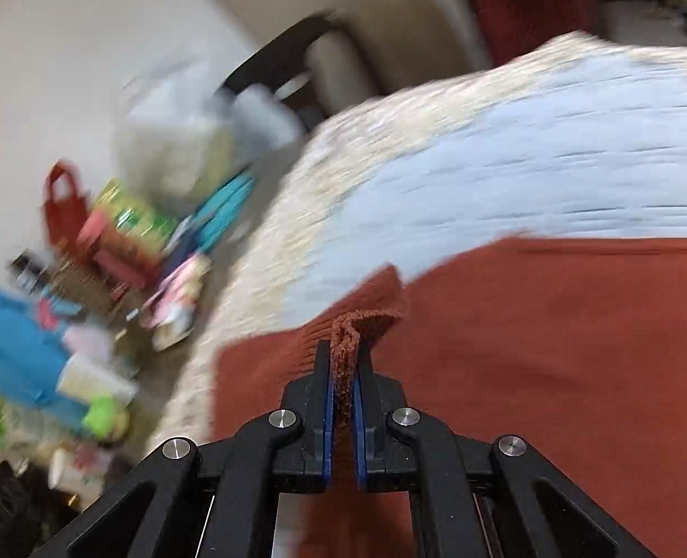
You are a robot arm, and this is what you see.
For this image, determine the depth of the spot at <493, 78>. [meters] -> I'd estimate 0.312 m.
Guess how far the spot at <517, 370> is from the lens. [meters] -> Its depth is about 0.154 m.
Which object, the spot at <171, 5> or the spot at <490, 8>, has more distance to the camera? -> I'd go with the spot at <171, 5>.
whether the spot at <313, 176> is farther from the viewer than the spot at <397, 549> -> Yes.
